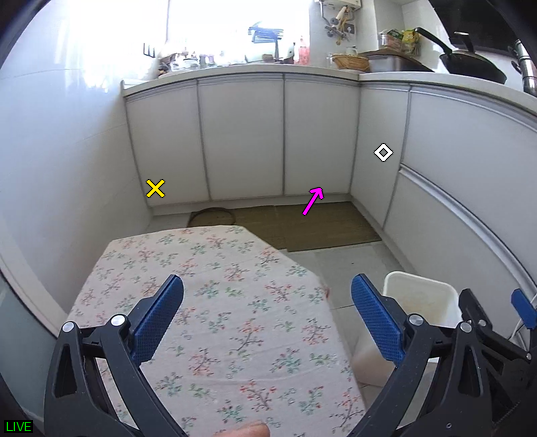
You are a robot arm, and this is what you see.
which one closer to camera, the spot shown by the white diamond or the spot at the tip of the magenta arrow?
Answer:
spot shown by the white diamond
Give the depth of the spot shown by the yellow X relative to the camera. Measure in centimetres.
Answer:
102.9
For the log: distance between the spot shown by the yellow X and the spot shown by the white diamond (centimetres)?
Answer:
117.0
